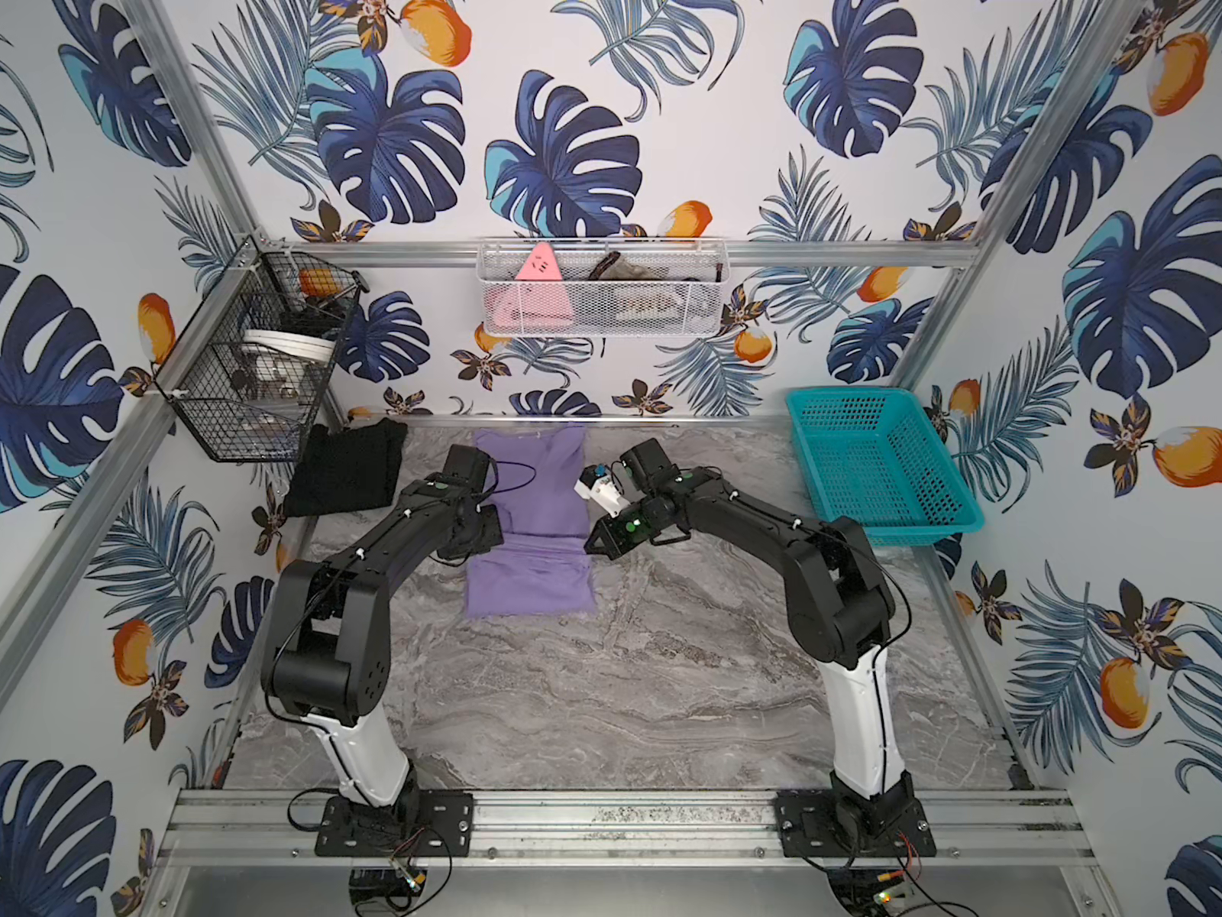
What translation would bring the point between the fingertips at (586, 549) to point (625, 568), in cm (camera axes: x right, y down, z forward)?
7.0, 4.0, 5.5
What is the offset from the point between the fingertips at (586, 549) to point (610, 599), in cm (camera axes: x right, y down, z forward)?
4.1, 8.7, 1.8
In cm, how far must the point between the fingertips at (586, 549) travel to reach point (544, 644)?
16.9
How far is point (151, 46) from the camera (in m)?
0.721
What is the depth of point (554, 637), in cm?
93.4
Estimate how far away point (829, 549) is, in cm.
61.2
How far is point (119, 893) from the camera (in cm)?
67.7
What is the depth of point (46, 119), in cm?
58.2
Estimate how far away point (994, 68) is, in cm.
76.6
